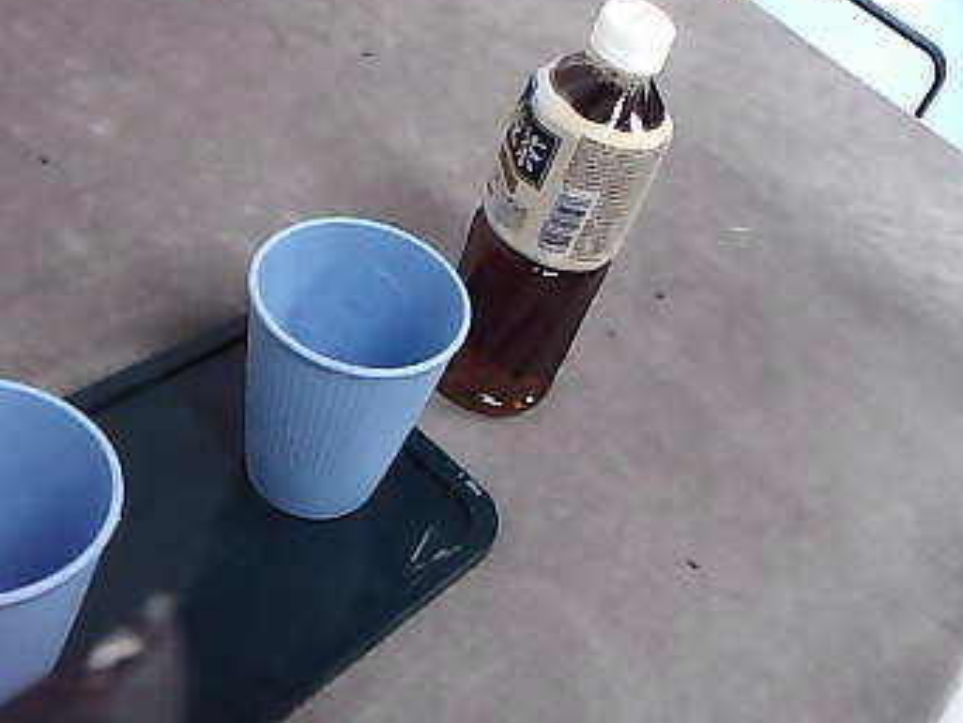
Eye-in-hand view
Question: Give the lateral move that would center the gripper on the dark bottle near column 558, row 218.
A: right 21 millimeters
B: left 21 millimeters
Answer: B

Question: What depth does the camera see the dark bottle near column 558, row 218 at?
A: 546 millimeters
B: 1540 millimeters
C: 917 millimeters
D: 325 millimeters
Answer: A

